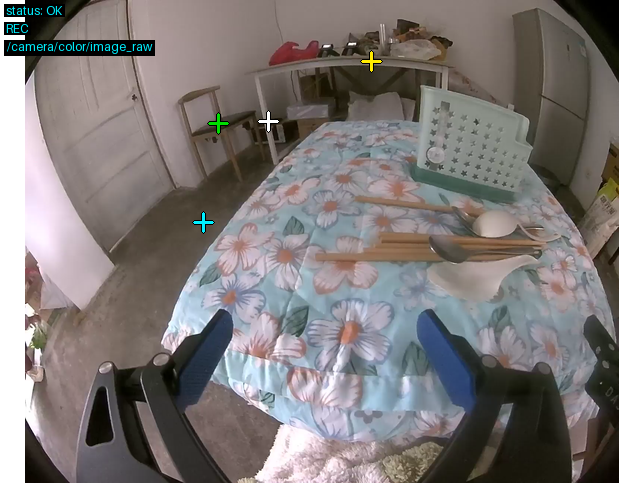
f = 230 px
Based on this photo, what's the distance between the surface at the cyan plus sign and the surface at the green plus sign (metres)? 0.772 meters or so.
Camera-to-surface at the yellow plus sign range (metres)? Approximately 0.836 meters.
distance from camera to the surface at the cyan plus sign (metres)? 1.164 meters.
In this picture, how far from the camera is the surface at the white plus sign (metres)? 1.330 meters, roughly.
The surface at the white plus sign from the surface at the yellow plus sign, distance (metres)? Around 0.789 meters.
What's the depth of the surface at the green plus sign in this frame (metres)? It's roughly 1.329 meters from the lens.
